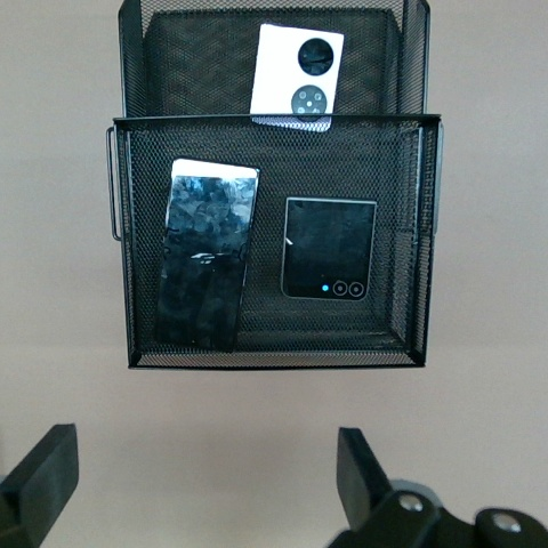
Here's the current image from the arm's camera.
Q1. Does the long thin black phone at column 210, row 206 appear on the left or right relative to the tool tip?
A1. left

Q2. After a 5in push forward along its pointing axis, is the end effector still shy of the long thin black phone at column 210, row 206? Write 1 for yes and 0 for no.
A2. 1

